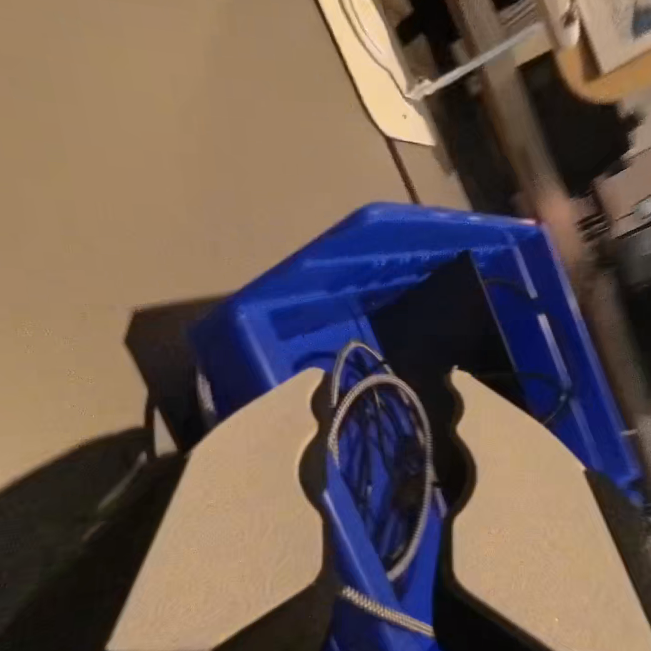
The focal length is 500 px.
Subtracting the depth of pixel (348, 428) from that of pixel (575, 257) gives 155.4 centimetres.
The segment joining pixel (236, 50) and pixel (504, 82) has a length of 173.8 centimetres.
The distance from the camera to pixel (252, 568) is 6.8 centimetres.
